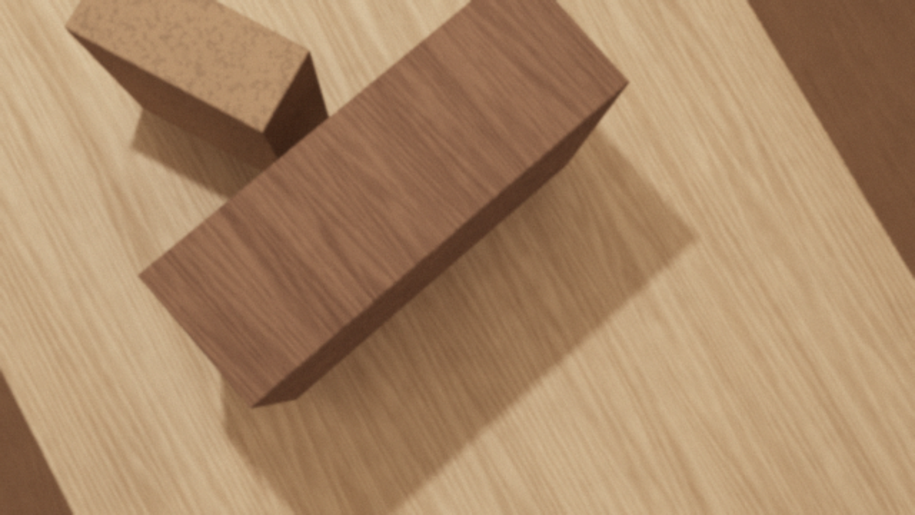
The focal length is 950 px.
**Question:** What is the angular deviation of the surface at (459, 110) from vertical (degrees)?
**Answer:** 90

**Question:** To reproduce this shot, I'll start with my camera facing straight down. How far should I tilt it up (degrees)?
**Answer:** 8

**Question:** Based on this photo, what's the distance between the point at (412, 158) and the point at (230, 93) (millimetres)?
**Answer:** 106

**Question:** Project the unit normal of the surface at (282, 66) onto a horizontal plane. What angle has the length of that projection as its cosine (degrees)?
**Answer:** 90

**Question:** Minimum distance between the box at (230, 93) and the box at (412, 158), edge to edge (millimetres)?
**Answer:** 25

